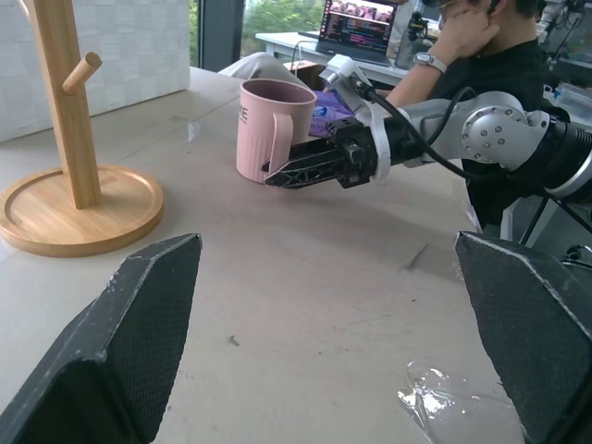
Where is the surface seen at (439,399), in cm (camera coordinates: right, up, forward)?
(8.8, -10.8, 22.2)

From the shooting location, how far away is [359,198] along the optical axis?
41.0 cm

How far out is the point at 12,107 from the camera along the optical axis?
15.33 inches

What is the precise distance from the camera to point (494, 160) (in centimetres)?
33.7

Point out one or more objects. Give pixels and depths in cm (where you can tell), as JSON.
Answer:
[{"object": "white quilted box", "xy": [119, 45], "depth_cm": 49.2}, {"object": "seated person", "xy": [489, 45], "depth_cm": 78.4}, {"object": "laptop", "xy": [357, 24]}, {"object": "wooden mug tree", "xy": [68, 139], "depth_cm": 26.7}, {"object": "table", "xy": [304, 304], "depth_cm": 26.9}]

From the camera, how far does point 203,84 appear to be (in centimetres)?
69.5

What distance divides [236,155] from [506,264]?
0.400 m

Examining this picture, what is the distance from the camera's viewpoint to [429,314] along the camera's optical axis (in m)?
0.280

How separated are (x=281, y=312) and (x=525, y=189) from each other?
0.907 ft

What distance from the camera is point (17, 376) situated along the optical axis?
195 mm

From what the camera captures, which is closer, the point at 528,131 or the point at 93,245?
the point at 93,245

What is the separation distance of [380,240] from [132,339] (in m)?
0.307

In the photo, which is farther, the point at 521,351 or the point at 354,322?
the point at 354,322

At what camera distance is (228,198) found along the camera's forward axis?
0.371m

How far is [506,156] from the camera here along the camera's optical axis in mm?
328

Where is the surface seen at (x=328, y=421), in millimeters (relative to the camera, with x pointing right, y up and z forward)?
(18, -111, 203)

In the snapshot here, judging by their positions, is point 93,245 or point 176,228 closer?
point 93,245

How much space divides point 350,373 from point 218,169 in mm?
274
